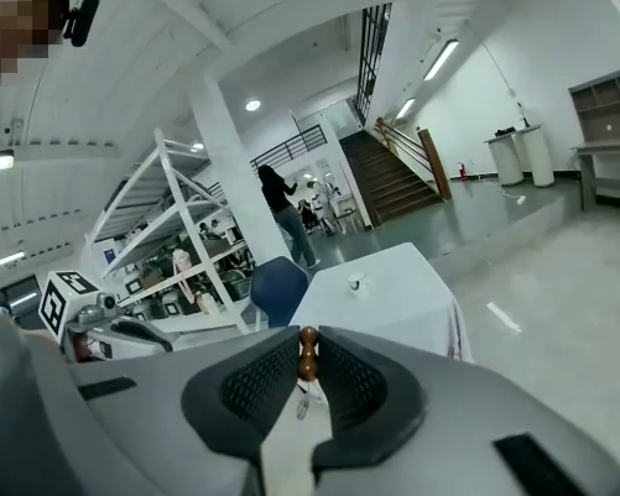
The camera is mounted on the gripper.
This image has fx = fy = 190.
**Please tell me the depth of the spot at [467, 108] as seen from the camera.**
7.7 feet

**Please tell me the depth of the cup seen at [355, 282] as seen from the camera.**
2.3 feet

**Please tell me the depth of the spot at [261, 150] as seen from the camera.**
22.0 feet

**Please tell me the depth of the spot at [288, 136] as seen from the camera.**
21.4 feet

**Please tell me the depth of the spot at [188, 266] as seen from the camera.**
4.2 feet

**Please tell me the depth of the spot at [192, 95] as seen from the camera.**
4.2 feet

